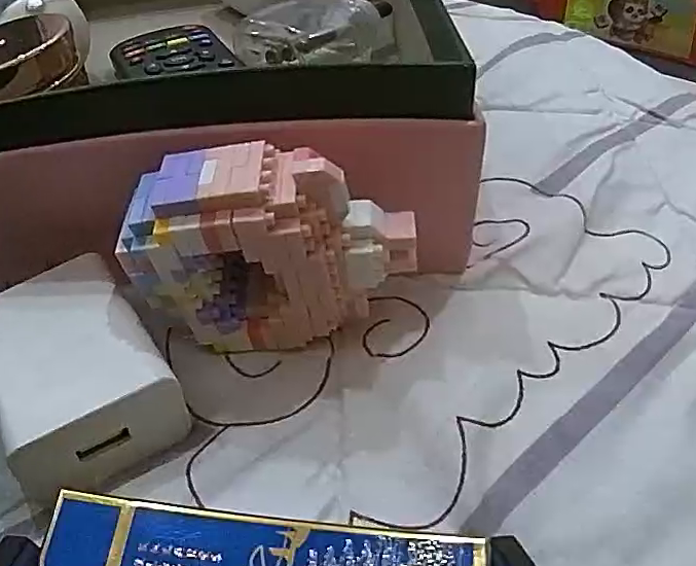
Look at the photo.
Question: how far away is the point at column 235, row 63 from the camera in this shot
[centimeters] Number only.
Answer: 22.3

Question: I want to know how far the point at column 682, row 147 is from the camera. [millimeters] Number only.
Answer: 215

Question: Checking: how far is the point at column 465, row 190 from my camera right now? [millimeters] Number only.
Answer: 149

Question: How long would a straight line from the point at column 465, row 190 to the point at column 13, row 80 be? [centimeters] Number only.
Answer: 12.6

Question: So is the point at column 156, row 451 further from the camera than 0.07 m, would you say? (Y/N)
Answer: Y

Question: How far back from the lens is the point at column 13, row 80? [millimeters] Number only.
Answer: 156

